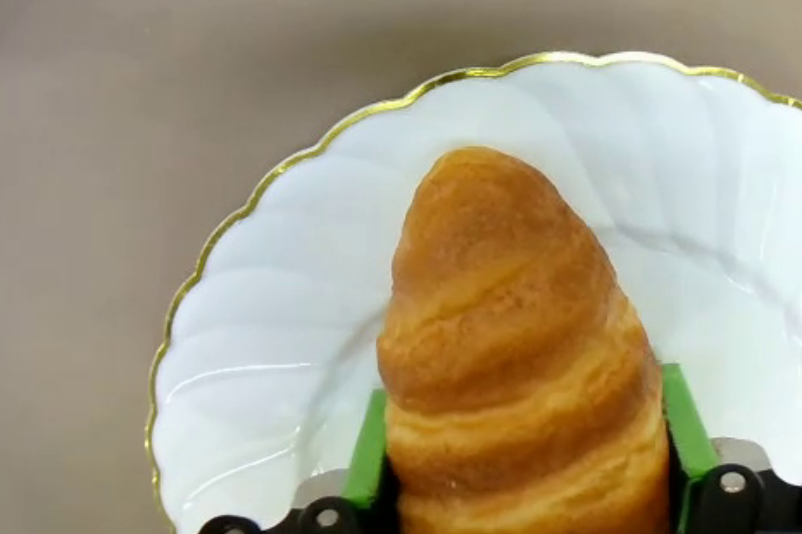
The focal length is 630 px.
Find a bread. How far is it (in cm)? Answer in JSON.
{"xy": [528, 438], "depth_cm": 10.6}
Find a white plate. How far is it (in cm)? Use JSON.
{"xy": [773, 266], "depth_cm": 13.6}
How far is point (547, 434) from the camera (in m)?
0.106
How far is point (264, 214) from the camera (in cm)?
12.5
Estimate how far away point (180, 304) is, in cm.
13.0
